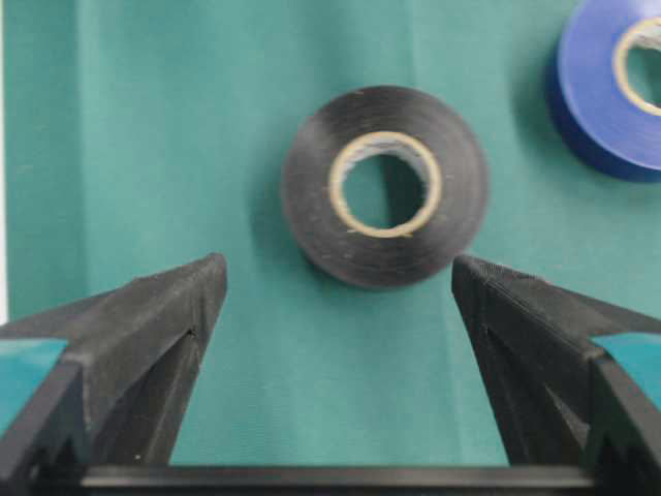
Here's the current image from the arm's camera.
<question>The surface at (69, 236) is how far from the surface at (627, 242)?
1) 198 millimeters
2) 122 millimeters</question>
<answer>1) 198 millimeters</answer>
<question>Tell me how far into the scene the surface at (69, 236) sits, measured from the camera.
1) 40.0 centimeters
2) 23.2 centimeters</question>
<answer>2) 23.2 centimeters</answer>
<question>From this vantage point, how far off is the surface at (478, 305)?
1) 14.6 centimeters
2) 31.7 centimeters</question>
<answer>1) 14.6 centimeters</answer>
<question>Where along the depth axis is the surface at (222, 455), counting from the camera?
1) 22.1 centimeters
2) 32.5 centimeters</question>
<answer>1) 22.1 centimeters</answer>
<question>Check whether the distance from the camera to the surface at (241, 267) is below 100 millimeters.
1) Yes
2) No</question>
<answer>2) No</answer>
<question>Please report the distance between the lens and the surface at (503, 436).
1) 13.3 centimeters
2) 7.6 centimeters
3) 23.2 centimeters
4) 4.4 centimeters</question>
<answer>1) 13.3 centimeters</answer>
